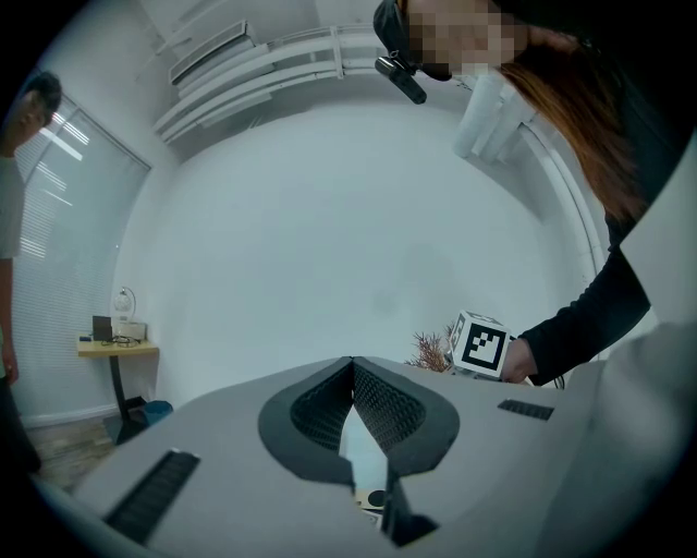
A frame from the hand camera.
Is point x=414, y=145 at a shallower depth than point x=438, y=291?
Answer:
no
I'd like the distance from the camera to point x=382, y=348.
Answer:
618 mm
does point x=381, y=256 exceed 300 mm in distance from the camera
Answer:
yes
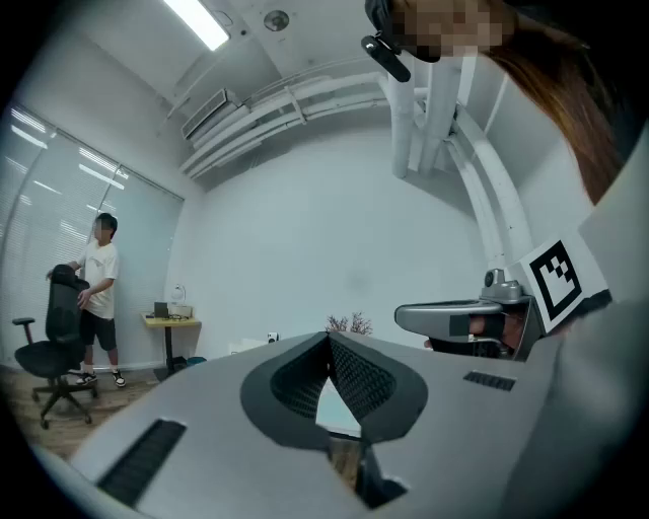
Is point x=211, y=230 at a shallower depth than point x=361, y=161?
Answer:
no
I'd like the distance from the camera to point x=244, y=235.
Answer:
1441 mm
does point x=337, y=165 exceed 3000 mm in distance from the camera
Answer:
no
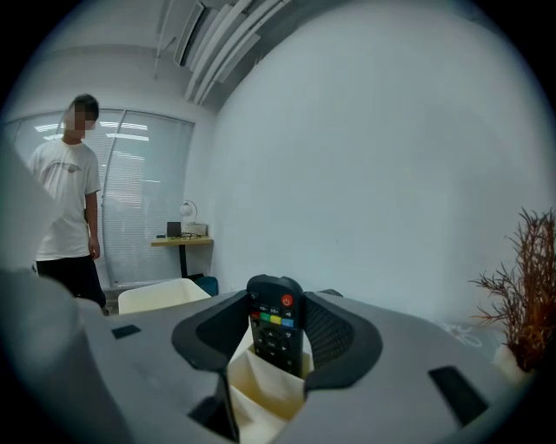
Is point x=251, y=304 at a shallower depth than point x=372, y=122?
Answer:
yes
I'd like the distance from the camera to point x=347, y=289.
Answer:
366 mm
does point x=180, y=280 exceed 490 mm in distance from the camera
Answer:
no
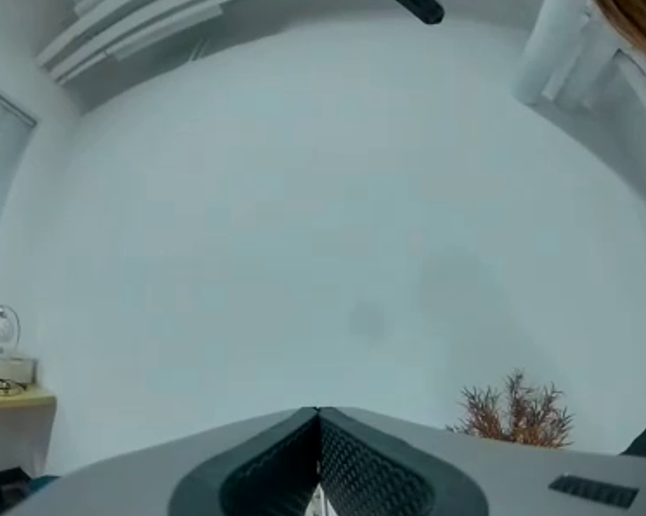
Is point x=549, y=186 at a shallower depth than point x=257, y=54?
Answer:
yes
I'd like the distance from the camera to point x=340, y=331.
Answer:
702 mm
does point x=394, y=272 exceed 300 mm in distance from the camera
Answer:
yes
